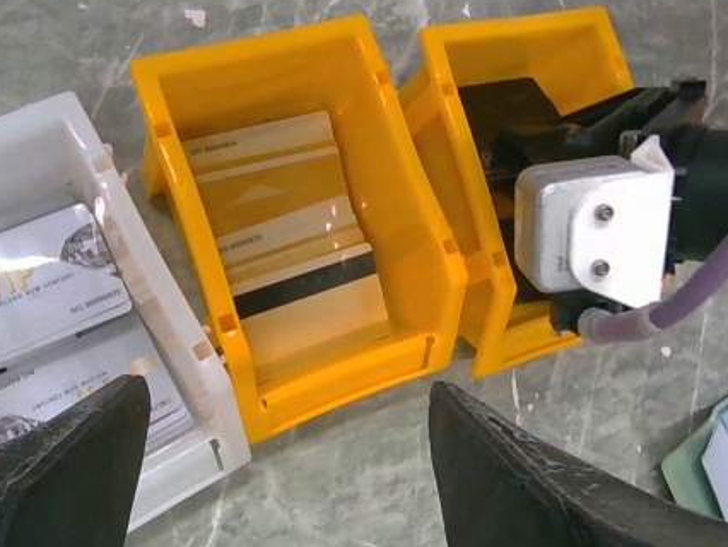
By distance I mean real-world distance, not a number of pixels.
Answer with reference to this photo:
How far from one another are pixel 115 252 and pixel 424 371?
168 mm

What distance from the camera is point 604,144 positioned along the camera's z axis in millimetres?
289

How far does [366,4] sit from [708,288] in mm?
311

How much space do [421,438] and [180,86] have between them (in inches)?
8.99

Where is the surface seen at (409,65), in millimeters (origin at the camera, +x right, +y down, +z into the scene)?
(27, -130, 434)

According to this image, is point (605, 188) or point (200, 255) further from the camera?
point (200, 255)

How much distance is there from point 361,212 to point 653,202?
0.173m

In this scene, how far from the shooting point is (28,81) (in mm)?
344

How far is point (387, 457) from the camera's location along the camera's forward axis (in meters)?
0.372

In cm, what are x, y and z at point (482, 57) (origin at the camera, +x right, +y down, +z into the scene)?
(6.2, -11.4, 36.9)

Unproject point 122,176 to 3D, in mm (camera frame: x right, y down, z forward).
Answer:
(-130, -52, 352)

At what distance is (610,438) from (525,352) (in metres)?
0.098

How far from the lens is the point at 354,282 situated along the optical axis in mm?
366

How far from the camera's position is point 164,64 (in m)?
0.291

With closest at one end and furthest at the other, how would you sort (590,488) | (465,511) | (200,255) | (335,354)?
(590,488), (465,511), (200,255), (335,354)

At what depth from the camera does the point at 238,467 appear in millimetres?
314

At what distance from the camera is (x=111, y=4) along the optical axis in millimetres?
371

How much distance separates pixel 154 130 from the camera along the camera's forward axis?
28.6 cm

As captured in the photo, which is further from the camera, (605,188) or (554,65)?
(554,65)

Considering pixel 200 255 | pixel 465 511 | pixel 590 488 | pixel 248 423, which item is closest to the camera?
pixel 590 488

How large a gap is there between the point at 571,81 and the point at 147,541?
33.7 cm

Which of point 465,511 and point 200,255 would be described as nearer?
point 465,511

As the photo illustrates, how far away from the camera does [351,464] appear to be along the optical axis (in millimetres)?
364
